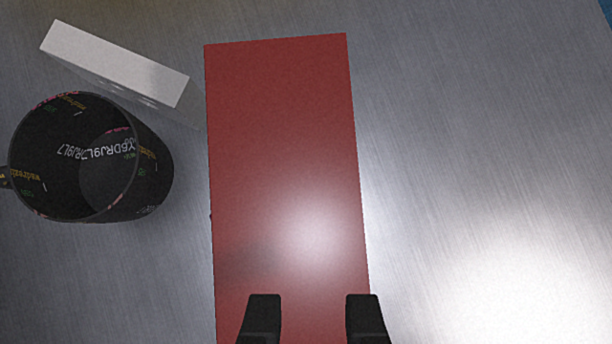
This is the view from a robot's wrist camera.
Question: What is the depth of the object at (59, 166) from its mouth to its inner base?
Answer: Around 72 mm.

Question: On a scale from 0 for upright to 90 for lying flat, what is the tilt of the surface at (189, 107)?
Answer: Around 0°.

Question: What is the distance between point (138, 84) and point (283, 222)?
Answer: Around 161 mm.

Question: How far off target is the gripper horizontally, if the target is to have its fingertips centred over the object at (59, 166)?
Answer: Around 161 mm.

